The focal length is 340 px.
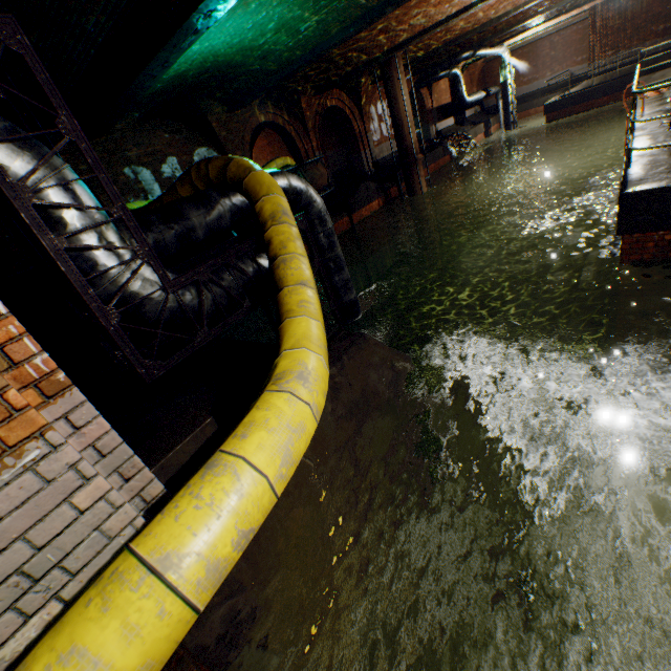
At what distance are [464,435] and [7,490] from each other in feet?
8.16

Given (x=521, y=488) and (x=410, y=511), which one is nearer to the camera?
(x=410, y=511)

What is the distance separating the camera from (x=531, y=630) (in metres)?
1.59

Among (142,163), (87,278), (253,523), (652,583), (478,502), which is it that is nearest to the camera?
(253,523)

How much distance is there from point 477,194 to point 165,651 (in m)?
31.1

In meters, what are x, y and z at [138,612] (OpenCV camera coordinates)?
(-0.68, 0.96, 1.16)

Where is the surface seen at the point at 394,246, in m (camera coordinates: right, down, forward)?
(3.30, -4.93, 18.69)

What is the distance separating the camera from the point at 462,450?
7.86 feet

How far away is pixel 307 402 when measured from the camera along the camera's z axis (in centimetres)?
200

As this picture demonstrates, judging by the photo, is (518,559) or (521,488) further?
(521,488)

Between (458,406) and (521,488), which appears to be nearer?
(521,488)

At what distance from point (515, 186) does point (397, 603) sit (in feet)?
106

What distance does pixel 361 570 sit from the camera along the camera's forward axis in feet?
6.31

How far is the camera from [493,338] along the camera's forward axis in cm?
1184

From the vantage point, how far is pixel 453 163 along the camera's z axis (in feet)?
80.5

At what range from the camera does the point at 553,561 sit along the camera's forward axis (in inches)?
71.7

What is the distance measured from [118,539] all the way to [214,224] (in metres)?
4.13

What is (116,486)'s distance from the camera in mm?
1666

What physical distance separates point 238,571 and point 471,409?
6.48 ft

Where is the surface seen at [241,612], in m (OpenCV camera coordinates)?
(-0.50, 1.49, 1.80)

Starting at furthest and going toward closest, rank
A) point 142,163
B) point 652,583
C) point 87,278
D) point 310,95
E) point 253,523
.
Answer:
point 310,95 → point 142,163 → point 87,278 → point 652,583 → point 253,523

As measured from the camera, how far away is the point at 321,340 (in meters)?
2.62

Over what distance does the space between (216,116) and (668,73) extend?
19.6 metres
